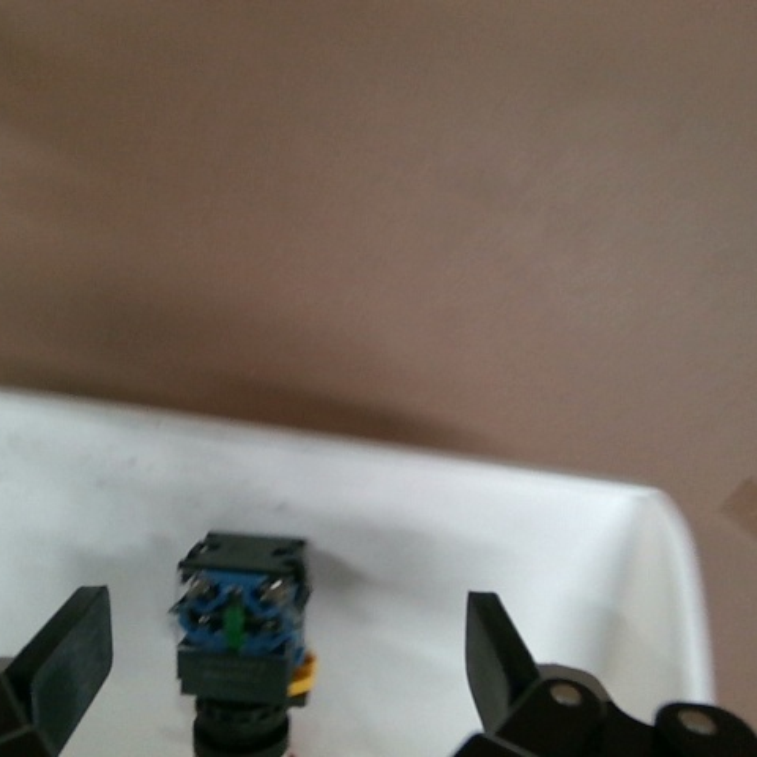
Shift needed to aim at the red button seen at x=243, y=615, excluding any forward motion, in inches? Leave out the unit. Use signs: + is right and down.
[-0.6, 0.4]
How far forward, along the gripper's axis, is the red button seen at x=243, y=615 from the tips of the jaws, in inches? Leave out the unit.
0.5
